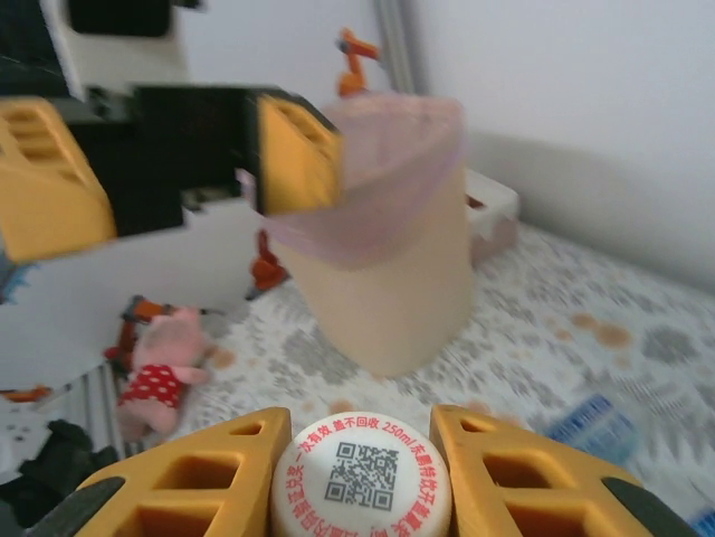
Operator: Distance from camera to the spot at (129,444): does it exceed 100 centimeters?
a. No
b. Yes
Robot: a
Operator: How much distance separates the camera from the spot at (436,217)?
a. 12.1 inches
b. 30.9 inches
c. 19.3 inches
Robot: c
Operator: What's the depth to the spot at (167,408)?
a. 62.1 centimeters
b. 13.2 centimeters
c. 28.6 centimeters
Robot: a
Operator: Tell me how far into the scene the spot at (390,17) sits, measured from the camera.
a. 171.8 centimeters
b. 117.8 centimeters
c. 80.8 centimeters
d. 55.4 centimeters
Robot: c
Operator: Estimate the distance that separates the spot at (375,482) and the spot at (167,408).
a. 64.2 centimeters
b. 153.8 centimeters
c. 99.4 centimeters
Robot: a
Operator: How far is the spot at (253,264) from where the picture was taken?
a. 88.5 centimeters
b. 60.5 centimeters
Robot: a
